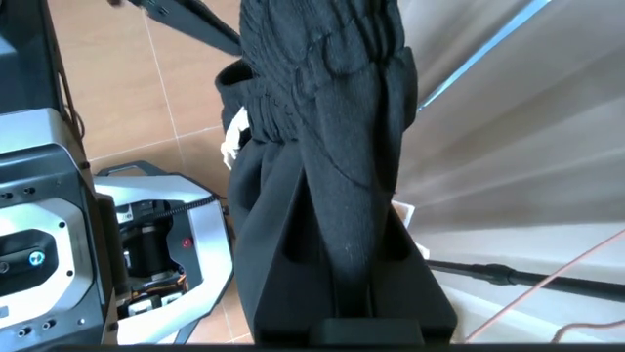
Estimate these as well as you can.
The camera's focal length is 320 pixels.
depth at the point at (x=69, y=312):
417 millimeters.
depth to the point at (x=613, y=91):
468 millimeters.
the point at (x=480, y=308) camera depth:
1006 millimeters.
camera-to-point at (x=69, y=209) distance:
431 millimeters.
